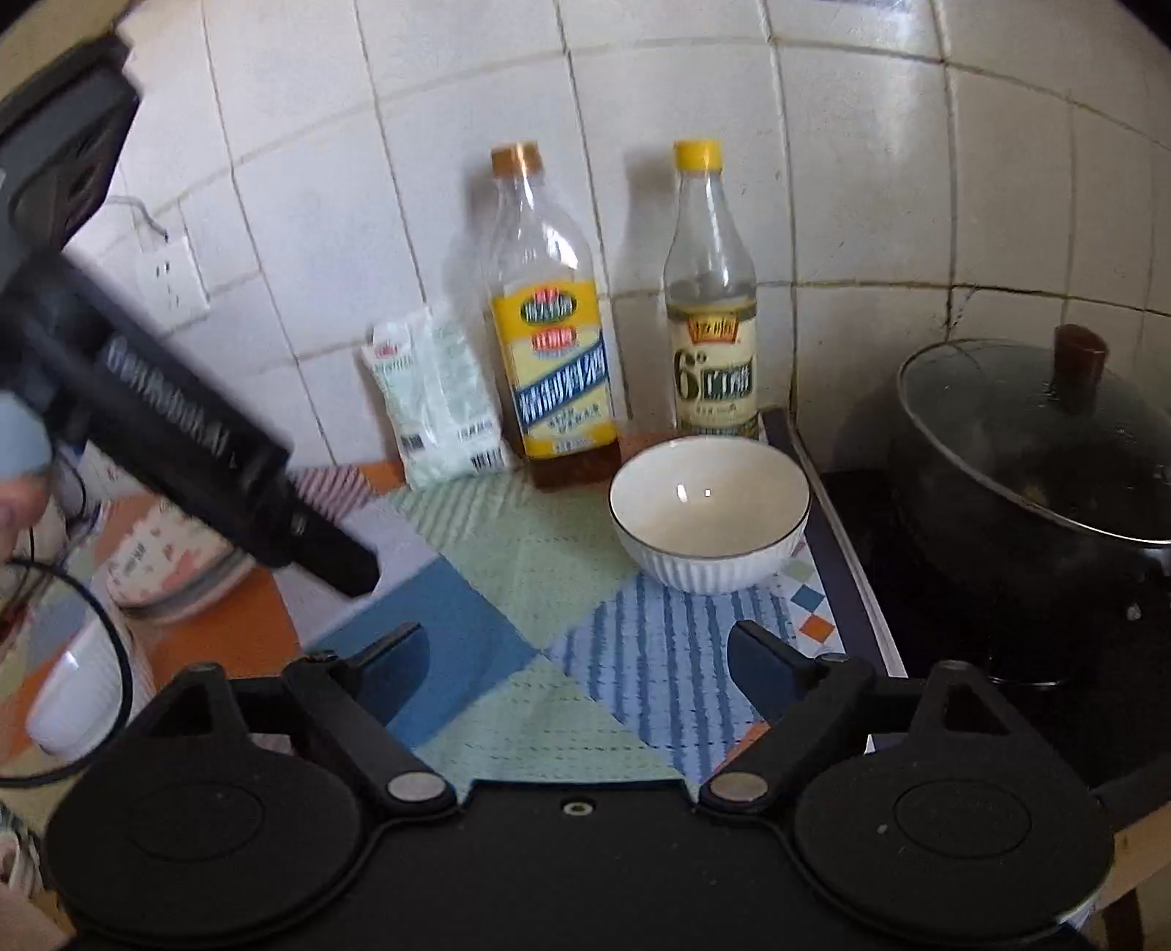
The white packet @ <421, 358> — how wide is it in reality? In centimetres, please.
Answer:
8.4
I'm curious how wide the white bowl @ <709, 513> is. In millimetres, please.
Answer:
111
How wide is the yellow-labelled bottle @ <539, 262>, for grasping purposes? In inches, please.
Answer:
2.8
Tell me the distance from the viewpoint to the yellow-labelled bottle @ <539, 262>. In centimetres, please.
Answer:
33.9
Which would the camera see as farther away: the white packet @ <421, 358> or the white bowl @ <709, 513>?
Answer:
white packet
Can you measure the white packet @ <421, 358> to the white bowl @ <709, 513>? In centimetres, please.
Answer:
25.6
